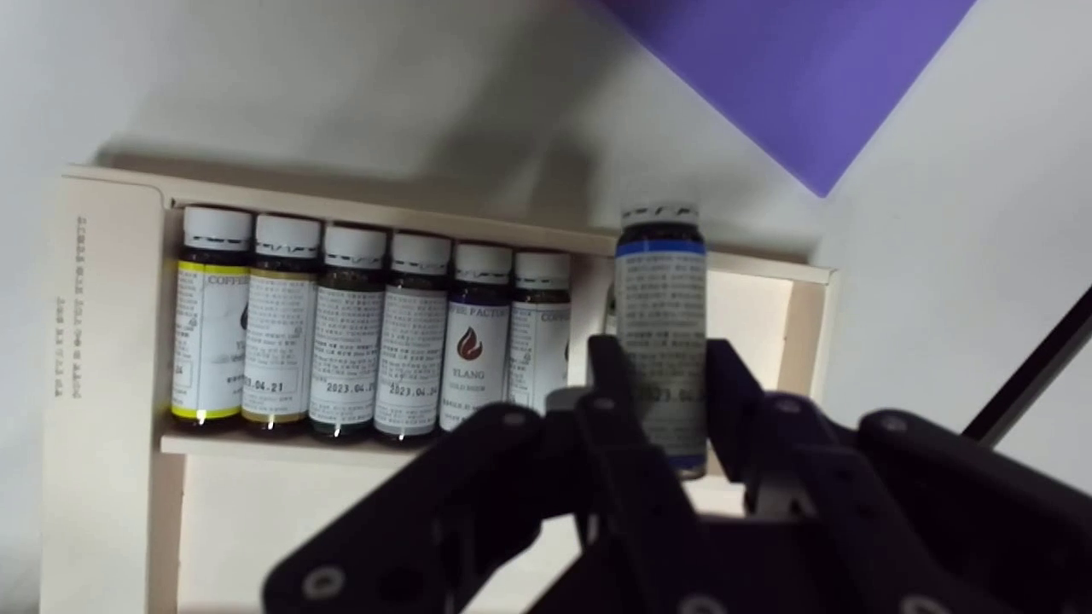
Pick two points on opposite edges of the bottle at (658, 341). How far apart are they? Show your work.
Actual size ≈ 2.2 cm
Opposite edges: (620, 341), (705, 341)
Size in pixels = 705 - 620 = 85 px
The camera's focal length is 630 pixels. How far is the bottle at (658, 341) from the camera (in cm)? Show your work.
Distance = focal length · actual size / size in pixels = 630 · 2.2 / 85 = 16.3 cm
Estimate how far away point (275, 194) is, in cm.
22.1
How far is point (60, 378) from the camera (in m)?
0.22
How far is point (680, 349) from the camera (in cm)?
16.3
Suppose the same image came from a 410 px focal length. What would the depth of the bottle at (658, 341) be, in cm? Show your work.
Distance = focal length · actual size / size in pixels = 410 · 2.2 / 85 = 10.6 cm
